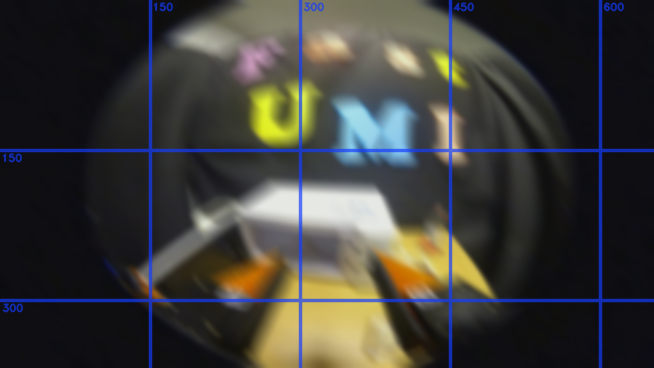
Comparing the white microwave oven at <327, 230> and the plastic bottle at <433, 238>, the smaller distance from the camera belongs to the white microwave oven.
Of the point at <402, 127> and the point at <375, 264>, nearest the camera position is the point at <375, 264>.
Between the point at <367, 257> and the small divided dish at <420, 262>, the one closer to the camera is the point at <367, 257>.
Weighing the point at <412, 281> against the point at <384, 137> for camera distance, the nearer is the point at <412, 281>.
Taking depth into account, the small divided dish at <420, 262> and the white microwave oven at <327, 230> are 39cm apart.
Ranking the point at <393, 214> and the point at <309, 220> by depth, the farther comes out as the point at <393, 214>.
